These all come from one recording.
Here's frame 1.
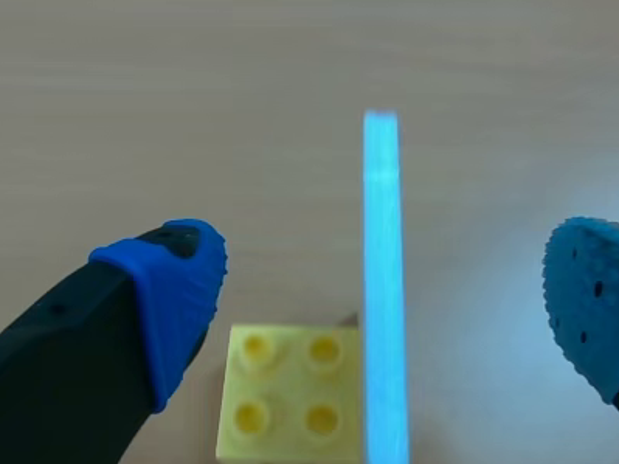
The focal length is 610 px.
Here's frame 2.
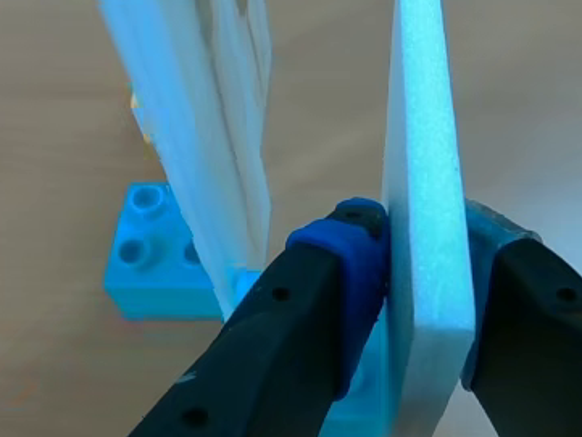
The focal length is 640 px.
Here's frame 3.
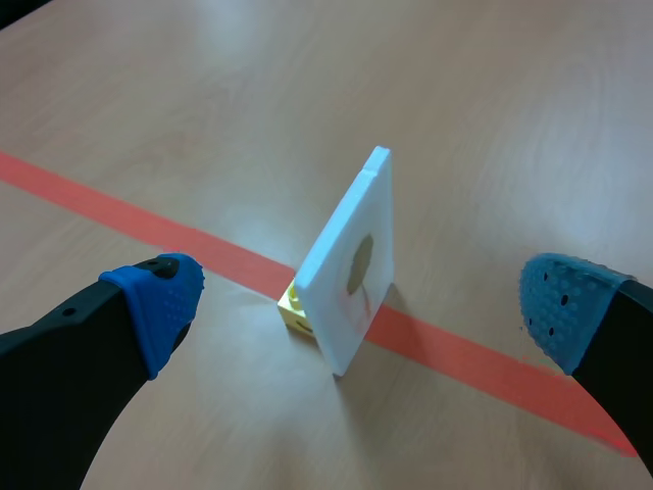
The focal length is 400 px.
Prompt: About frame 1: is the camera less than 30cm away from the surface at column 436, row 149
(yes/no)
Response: Yes.

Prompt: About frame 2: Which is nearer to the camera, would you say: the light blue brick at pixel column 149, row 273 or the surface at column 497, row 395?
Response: surface at column 497, row 395

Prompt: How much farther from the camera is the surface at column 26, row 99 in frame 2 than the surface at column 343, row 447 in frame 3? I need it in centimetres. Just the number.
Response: 6.1

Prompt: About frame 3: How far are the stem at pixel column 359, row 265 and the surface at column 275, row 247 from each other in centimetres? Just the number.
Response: 8.2

